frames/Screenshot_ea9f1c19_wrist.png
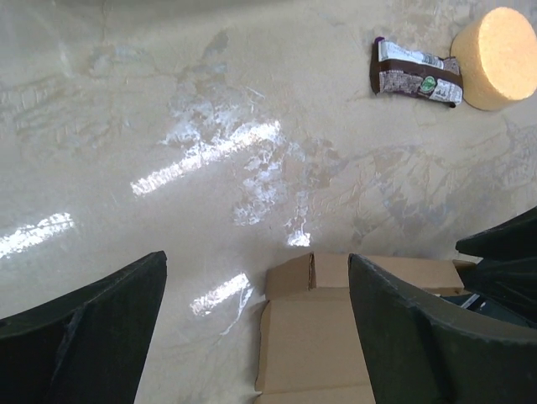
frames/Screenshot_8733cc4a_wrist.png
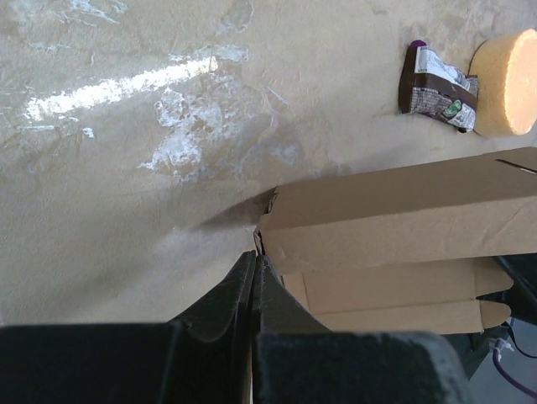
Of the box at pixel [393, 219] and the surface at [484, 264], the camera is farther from the surface at [484, 264].
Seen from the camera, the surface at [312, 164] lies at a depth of 0.239 m.
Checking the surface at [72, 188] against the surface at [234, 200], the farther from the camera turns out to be the surface at [234, 200].
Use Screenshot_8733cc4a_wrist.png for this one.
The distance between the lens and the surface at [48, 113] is 0.145 m.
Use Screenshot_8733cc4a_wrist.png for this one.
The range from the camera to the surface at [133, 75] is 0.163 m.
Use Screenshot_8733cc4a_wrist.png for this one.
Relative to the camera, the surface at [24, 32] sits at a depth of 0.137 m.
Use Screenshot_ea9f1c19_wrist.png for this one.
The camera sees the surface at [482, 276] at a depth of 0.258 m.
